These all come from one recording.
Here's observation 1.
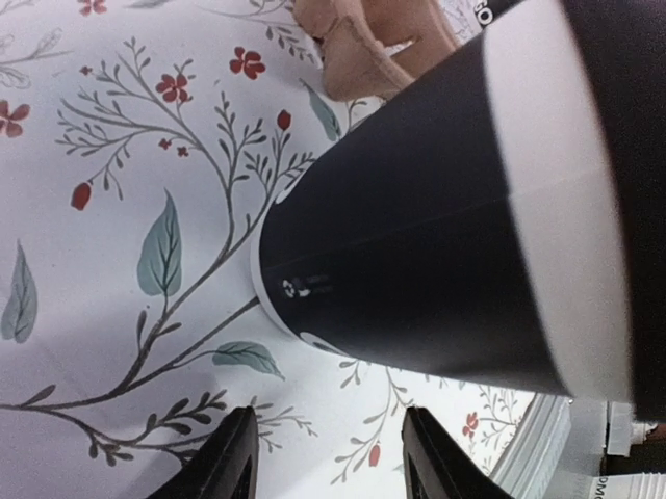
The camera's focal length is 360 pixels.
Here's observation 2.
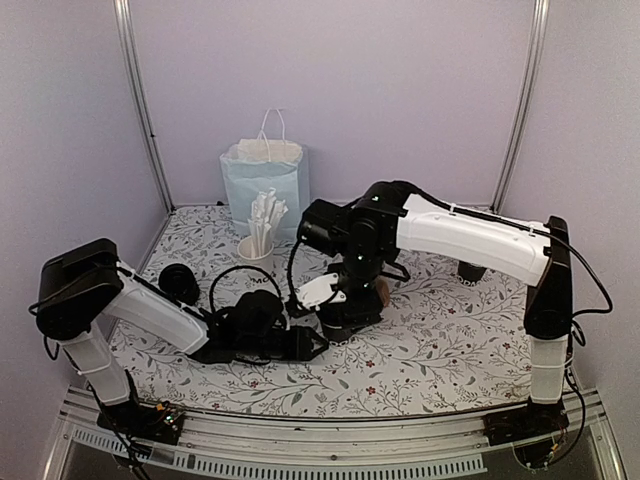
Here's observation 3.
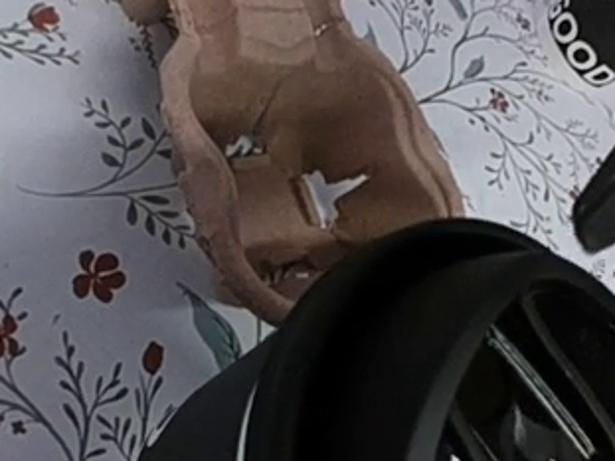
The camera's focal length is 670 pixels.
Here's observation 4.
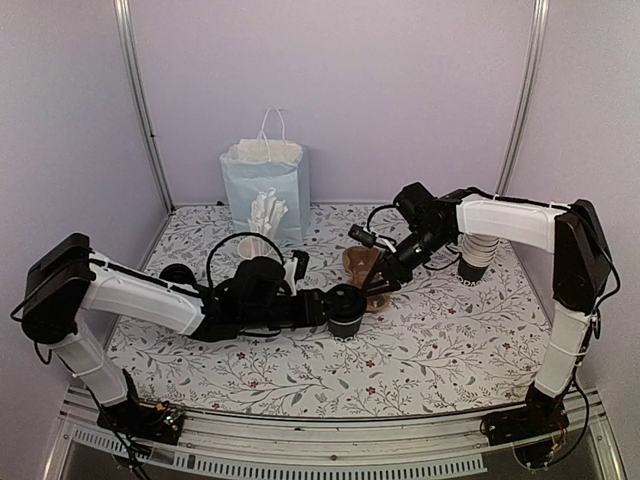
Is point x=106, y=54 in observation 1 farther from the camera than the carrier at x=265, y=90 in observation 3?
no
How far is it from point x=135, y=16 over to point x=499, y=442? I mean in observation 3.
19.9 cm
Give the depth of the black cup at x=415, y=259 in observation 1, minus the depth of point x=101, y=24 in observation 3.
-17.1 cm
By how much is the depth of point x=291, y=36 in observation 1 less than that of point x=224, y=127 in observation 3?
8.0 cm
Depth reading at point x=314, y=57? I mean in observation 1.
15.5 cm
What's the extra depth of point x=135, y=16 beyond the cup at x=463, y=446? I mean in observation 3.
14.0 cm
